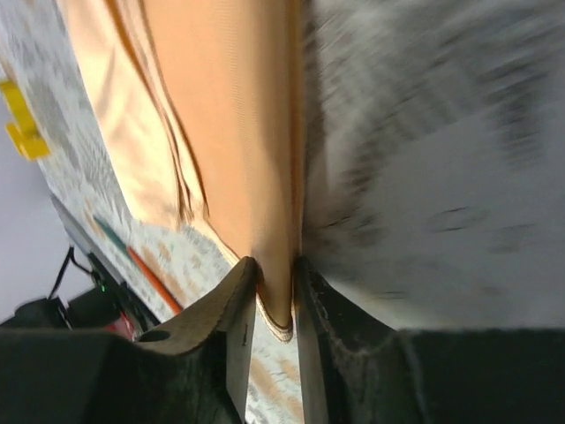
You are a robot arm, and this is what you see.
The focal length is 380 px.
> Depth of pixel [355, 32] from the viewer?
9.0 centimetres
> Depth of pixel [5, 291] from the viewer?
76.2 centimetres
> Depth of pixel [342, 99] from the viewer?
10.2 centimetres
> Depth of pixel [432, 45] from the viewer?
7.9 centimetres
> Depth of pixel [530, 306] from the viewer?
8.7 centimetres
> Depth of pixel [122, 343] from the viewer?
4.4 centimetres
